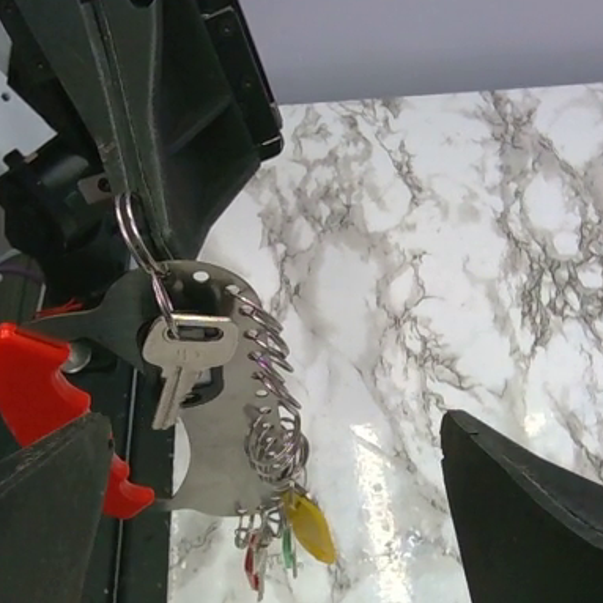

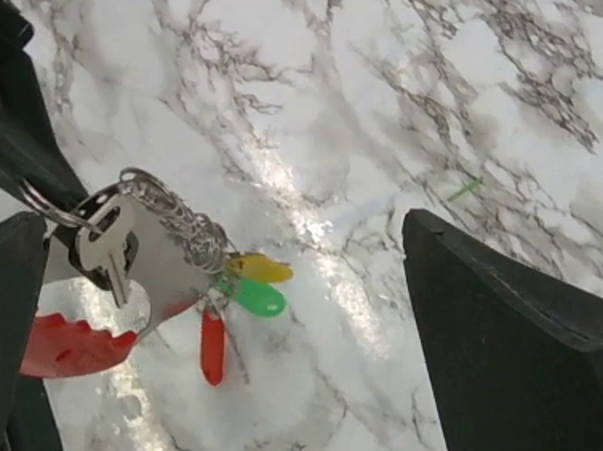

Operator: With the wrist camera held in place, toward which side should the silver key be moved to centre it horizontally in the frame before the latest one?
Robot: Right.
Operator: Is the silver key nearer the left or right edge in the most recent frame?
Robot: Left.
